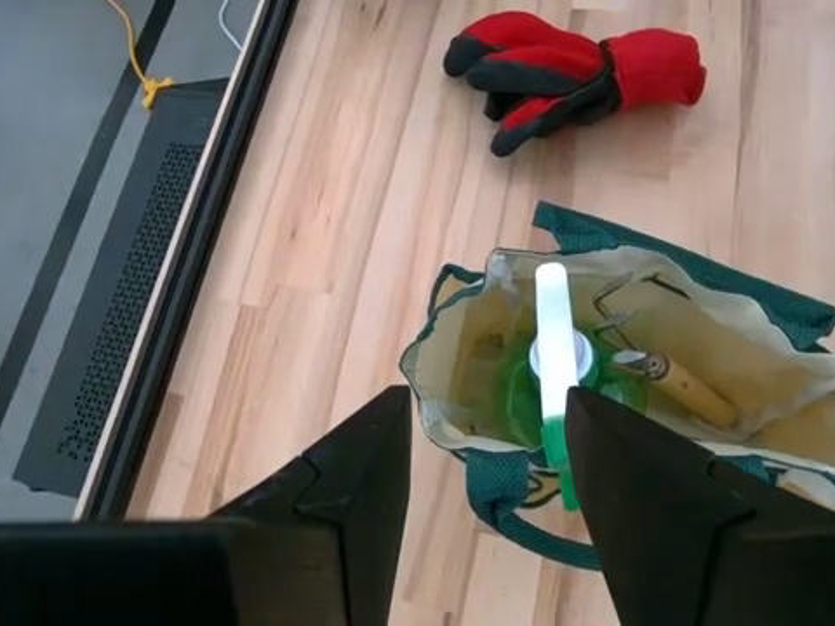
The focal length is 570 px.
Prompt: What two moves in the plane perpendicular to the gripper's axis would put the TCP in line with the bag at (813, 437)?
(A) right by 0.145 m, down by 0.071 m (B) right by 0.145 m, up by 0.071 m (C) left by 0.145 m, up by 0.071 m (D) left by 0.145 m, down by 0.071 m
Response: A

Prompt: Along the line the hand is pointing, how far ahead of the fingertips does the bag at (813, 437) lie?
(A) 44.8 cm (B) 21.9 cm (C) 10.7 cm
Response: C

